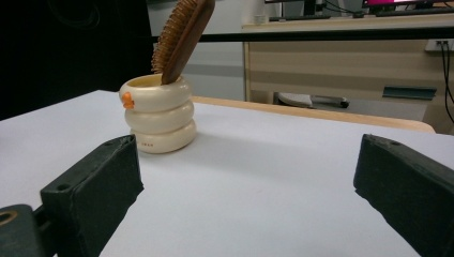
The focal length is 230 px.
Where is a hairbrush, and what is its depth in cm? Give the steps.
Position in the image: (182, 36)
Edge pixels: (162, 29), (195, 45)
Apparent span = √((195 - 162)² + (45 - 29)²) = 37 px
Actual span ≈ 4.5 cm
Distance = focal length × actual span / apparent span = 230 × 4.5 / 37 = 28.0 cm
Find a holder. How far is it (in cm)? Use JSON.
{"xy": [157, 114], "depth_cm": 31.4}
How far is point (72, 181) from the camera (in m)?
0.06
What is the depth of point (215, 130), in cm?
40.4
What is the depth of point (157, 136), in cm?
32.5
